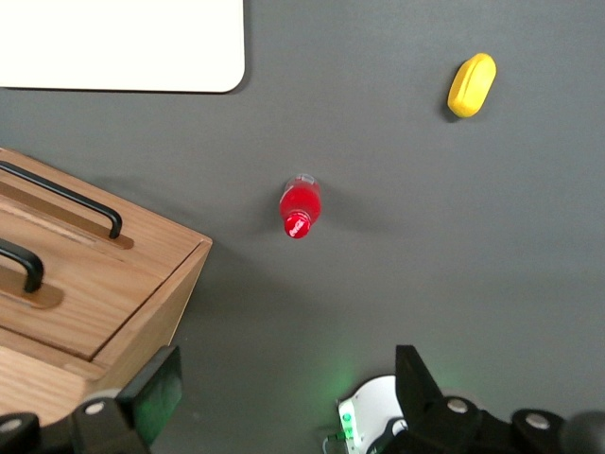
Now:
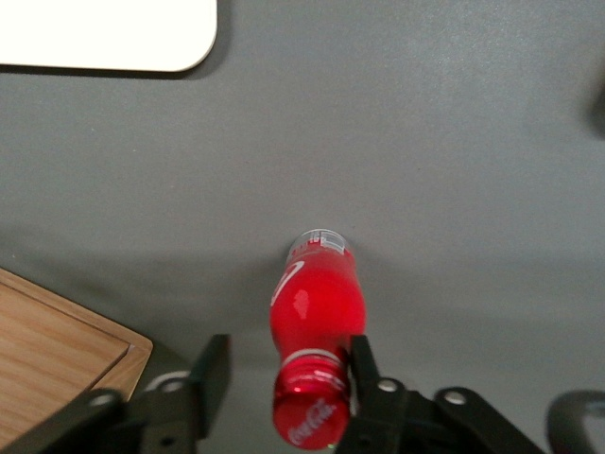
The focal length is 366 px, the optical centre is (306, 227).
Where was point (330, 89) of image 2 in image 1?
[305, 98]
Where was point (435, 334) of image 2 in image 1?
[368, 231]
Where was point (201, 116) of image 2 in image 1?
[237, 114]
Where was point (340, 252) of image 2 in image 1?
[311, 183]
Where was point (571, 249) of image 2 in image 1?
[439, 181]
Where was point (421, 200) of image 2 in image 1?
[356, 156]
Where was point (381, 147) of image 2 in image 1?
[333, 128]
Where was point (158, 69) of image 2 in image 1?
[213, 90]
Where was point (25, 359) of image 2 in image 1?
[162, 238]
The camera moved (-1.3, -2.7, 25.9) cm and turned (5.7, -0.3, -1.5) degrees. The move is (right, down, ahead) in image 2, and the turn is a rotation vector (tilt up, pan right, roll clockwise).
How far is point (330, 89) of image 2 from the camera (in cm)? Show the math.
Match in image 1: (305, 98)
Lens distortion: small
Without the rotation = (305, 98) rotated by (-5.7, 0.3, 1.5) degrees = (310, 138)
Parallax in y = 138 - 89 = 49 px
Pixels from centre = 138 - 227 = -89 px
Depth = (focal length · move down - pixels from centre · move ahead) / parallax = (366 · (-2.7) - (-89) · 25.9) / 49 = (-988.2 - (-2305.1)) / 49 = 1316.9 / 49 = 26.9 cm
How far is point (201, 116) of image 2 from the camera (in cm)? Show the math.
Match in image 1: (237, 114)
Lens distortion: small
Without the rotation = (237, 114) rotated by (-5.7, 0.3, 1.5) degrees = (243, 151)
Parallax in x = 243 - 201 = 42 px
Pixels from centre = 243 - 306 = -63 px
Depth = (focal length · move right - pixels from centre · move ahead) / parallax = (366 · (-1.3) - (-63) · 25.9) / 42 = (-475.8 - (-1631.7)) / 42 = 1155.9 / 42 = 27.5 cm
